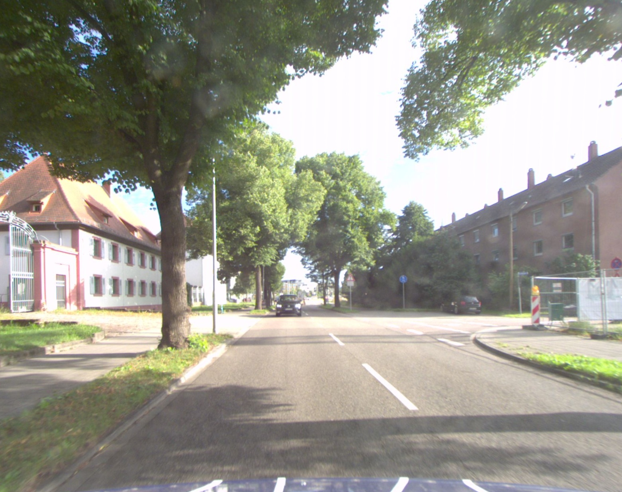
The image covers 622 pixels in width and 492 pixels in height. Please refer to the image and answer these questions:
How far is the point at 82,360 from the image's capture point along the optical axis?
8208mm

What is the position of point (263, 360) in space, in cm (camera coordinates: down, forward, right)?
(286, 867, -121)

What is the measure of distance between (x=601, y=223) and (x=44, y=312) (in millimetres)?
38041

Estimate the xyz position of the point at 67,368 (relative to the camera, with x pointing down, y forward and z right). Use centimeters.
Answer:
(272, 745, -551)

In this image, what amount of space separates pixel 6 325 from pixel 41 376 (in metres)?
9.31

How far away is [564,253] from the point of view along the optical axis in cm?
3097

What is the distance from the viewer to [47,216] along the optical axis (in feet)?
83.5

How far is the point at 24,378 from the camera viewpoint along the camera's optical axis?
6423 millimetres

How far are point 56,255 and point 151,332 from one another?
44.5 ft

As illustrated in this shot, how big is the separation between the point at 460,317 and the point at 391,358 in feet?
59.1

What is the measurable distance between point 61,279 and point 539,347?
27.5 m

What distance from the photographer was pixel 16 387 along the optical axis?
569 centimetres

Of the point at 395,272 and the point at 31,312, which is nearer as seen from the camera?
the point at 31,312

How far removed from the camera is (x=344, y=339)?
40.7 ft

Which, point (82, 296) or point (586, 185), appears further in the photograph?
point (586, 185)

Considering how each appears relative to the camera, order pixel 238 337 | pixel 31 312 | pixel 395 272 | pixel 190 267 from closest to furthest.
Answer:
pixel 238 337 → pixel 31 312 → pixel 395 272 → pixel 190 267

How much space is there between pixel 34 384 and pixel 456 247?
32.4 meters

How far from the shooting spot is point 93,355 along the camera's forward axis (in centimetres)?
889

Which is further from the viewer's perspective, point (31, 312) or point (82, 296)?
point (82, 296)

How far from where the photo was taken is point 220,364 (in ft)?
27.0

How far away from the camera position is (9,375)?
6.64 m

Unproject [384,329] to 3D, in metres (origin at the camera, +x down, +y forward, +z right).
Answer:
(3.71, 15.91, 3.19)

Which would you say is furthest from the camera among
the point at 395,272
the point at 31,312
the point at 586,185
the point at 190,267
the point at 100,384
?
the point at 190,267
